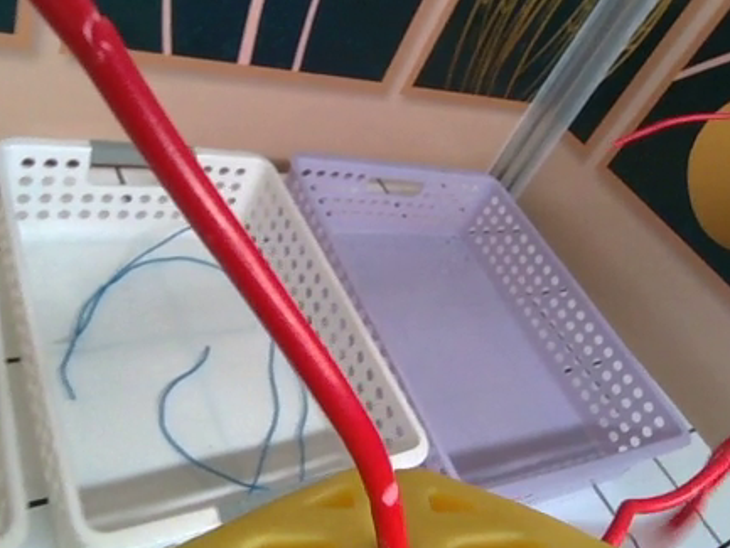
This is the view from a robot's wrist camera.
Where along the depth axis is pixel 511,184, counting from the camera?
0.92 metres
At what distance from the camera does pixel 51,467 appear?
0.34 metres
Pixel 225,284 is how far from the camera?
0.55 metres
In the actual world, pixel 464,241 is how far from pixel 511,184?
0.21 metres
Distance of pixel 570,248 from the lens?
0.87 metres
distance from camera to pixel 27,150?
0.45 metres
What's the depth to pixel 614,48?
0.79 metres
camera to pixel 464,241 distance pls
0.75 metres
